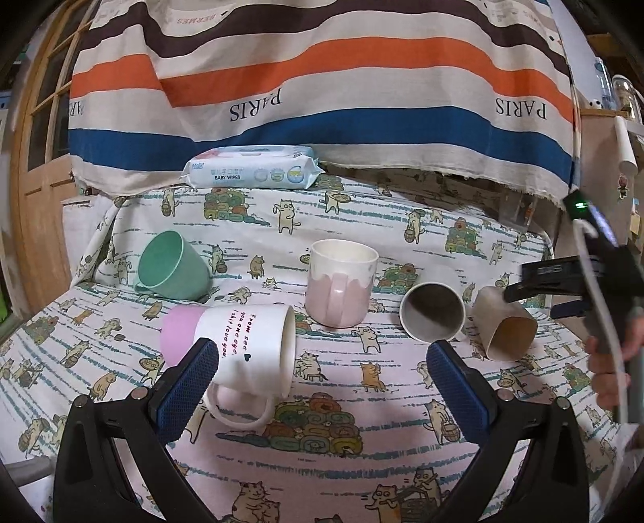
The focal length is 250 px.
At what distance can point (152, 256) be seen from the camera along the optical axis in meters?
0.313

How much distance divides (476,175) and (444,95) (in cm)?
14.3

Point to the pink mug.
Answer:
(340, 282)

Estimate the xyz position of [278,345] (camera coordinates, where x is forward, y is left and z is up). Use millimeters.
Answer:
(161, 29, -52)

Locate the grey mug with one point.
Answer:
(433, 312)

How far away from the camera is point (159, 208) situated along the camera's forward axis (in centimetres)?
33.8

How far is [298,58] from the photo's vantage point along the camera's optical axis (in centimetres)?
32.0

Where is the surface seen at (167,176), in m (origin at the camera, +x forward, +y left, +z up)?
(0.350, 0.268, 0.162)

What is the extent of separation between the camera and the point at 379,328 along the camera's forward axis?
12.33 inches

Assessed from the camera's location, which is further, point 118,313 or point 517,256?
point 517,256

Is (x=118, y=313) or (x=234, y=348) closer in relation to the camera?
(x=234, y=348)

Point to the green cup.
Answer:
(173,266)

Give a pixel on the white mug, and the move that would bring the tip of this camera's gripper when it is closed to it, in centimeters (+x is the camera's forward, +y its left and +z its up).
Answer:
(250, 346), offset (3.0, 4.9, -1.9)

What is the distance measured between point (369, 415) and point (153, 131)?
48.8 cm

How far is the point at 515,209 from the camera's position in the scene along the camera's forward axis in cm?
36.8

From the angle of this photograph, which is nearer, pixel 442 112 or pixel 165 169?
pixel 442 112

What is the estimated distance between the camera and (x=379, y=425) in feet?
0.567

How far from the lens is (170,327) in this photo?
171 mm

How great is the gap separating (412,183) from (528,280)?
38.8 cm

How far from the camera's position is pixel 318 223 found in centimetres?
35.9

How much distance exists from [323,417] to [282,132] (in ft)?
1.417

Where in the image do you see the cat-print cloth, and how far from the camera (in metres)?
[382, 451], 0.148 metres
